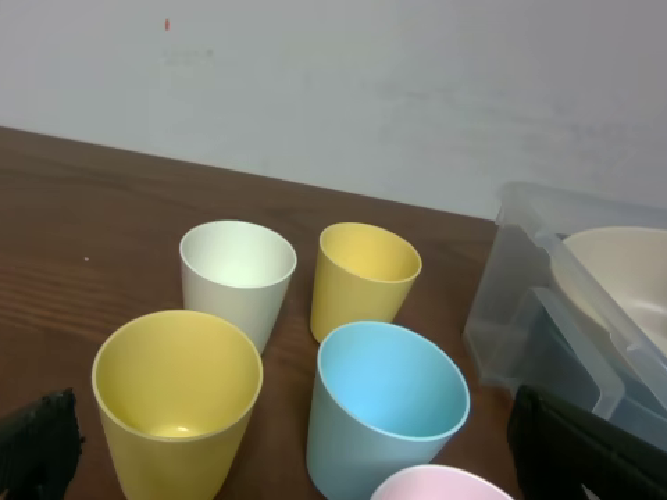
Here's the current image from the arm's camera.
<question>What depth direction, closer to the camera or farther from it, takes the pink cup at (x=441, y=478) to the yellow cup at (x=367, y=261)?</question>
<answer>farther</answer>
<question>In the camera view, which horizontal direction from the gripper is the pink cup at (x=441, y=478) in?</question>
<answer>right</answer>
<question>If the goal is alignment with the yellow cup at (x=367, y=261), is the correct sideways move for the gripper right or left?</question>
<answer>right</answer>
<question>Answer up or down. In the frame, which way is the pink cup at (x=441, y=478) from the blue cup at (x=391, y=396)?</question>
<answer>down</answer>
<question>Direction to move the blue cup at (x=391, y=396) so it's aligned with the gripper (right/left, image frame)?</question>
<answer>left</answer>
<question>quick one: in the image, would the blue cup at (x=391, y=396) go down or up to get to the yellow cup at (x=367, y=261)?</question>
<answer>up</answer>
